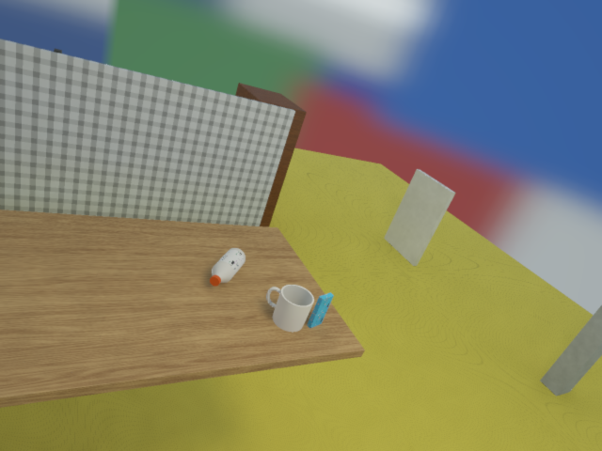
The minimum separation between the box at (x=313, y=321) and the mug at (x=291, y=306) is 0.009 m.
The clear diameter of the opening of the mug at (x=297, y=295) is 0.088 m.
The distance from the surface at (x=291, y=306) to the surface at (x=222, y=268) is 0.245 m.
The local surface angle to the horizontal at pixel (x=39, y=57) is 90°.
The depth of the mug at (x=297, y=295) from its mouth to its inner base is 0.089 m.
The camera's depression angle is 25°.
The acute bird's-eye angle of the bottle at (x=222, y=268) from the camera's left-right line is 76°.
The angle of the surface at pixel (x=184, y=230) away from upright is 90°.
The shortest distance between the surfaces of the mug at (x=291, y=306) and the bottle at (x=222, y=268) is 0.122 m.
